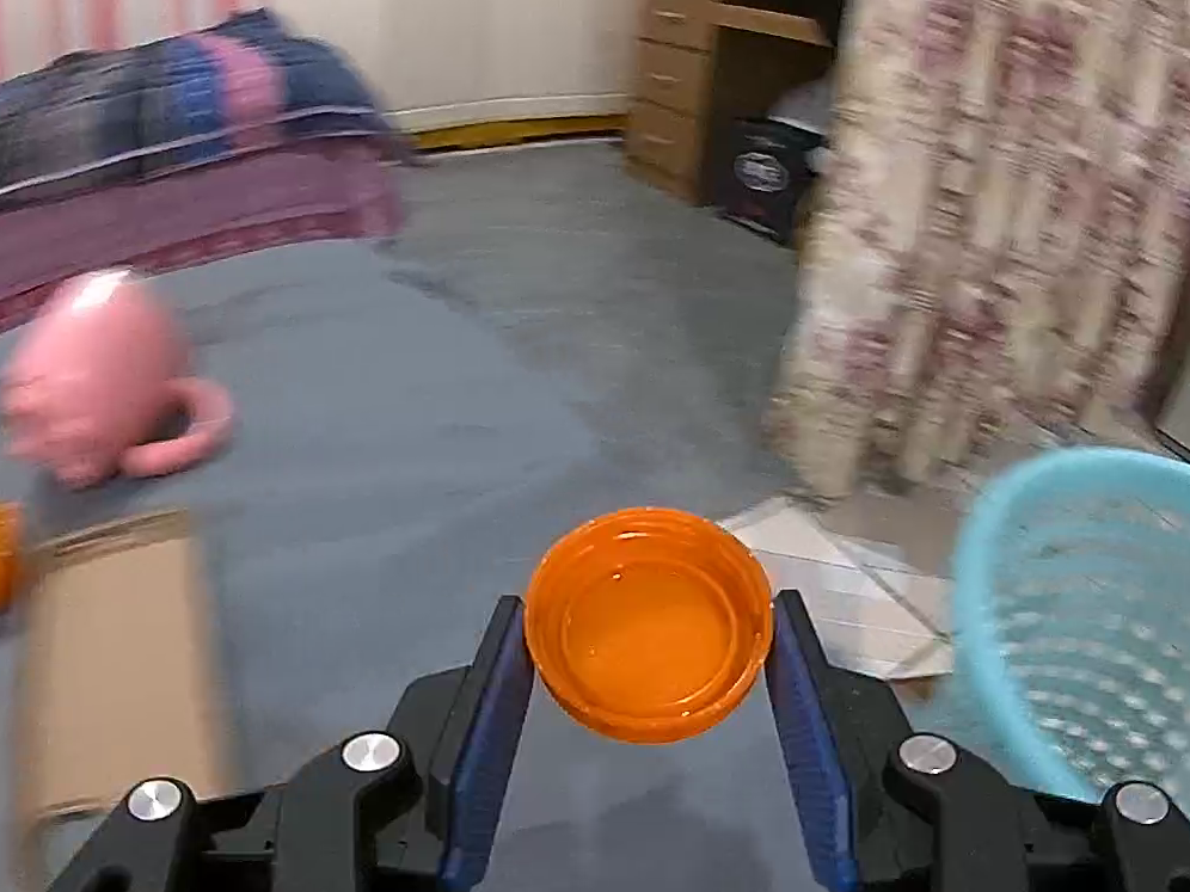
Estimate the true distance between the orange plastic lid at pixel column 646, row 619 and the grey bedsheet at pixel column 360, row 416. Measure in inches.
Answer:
9.0 inches.
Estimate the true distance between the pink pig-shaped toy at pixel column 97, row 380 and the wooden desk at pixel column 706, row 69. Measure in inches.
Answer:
77.3 inches.
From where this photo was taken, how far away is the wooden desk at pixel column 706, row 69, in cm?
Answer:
188.2 centimeters.
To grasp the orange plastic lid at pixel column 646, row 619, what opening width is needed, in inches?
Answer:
1.5 inches.
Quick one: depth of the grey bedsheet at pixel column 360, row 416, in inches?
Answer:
12.0 inches.
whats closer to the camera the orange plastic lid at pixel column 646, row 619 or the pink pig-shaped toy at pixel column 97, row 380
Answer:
The orange plastic lid.
